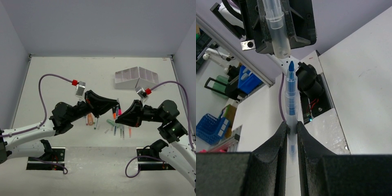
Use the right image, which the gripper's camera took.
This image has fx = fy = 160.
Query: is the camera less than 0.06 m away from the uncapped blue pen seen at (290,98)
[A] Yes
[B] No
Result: B
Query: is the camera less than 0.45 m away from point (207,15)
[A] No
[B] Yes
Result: A
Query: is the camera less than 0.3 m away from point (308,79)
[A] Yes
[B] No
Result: B
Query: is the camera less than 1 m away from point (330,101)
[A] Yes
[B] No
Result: A
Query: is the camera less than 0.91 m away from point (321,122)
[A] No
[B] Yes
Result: B
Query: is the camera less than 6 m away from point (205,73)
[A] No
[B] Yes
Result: B
